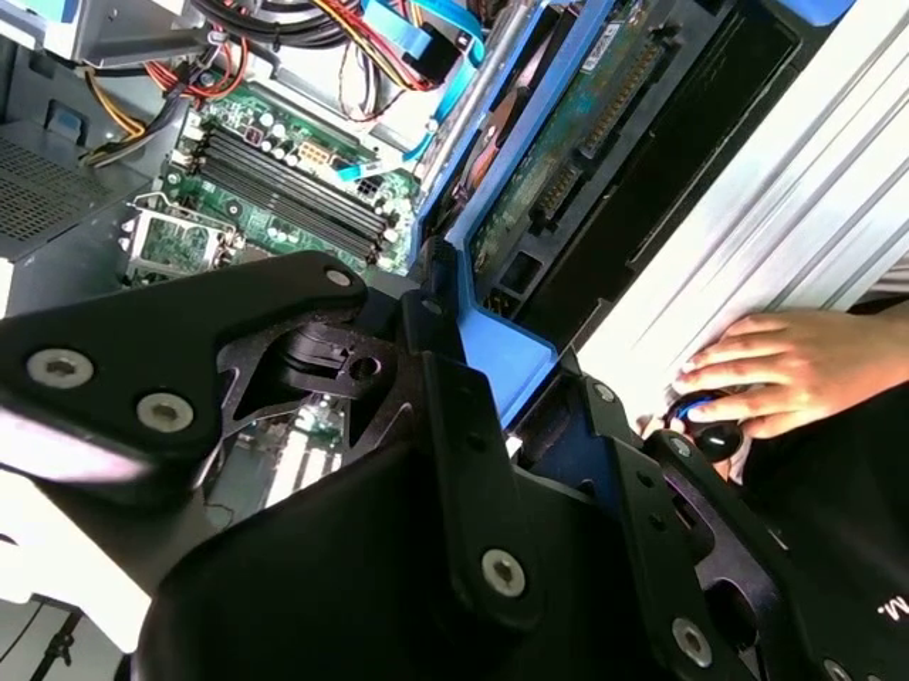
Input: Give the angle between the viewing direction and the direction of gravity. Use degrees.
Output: 30
